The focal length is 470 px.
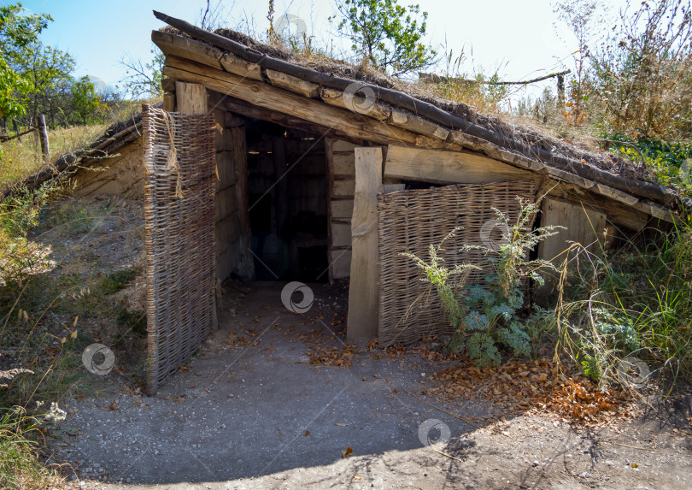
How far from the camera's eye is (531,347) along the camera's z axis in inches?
169

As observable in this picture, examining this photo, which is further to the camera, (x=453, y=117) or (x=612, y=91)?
(x=612, y=91)

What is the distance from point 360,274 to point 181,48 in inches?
112

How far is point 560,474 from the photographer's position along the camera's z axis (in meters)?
2.99

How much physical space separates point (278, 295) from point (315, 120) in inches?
103

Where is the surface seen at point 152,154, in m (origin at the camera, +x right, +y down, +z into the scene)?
(-1.54, -0.72, 3.70)

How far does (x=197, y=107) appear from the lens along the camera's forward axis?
4879 mm

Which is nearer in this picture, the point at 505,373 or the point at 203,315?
the point at 505,373

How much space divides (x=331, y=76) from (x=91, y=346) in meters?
3.31

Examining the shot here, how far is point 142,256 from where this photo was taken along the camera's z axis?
568 centimetres

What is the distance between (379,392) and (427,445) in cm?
78

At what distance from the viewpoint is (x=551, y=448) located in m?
3.24

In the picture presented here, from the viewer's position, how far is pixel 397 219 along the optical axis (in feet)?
15.1

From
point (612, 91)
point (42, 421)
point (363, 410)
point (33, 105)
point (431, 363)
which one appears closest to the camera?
point (42, 421)

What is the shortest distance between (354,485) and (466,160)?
3298mm

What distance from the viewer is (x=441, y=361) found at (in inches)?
176

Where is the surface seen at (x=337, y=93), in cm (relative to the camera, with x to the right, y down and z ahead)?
(-9, -146, 449)

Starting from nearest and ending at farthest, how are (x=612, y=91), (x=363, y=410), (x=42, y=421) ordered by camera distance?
(x=42, y=421) → (x=363, y=410) → (x=612, y=91)

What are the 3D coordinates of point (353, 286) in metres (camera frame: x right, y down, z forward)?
(0.08, 0.44, 4.96)

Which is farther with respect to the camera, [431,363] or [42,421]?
[431,363]

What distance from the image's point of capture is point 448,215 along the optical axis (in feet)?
15.4

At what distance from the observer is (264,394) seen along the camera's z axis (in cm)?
403

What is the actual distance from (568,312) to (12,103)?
7981 millimetres
